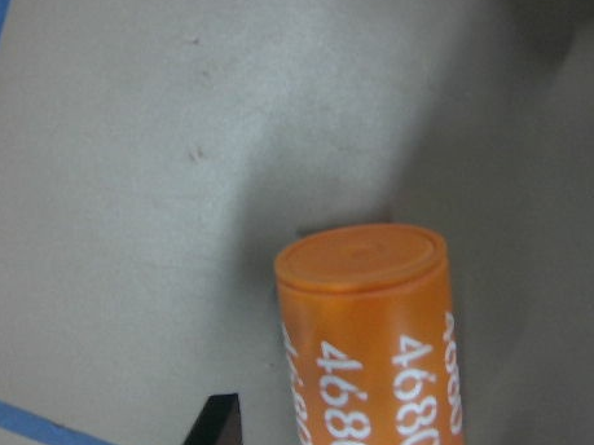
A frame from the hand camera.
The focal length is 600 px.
Compared with the jaws, is the cylinder near (364, 290) on the left or the right?
left
wrist camera: gripper needs up or down to point at the cylinder near (364, 290)?
up
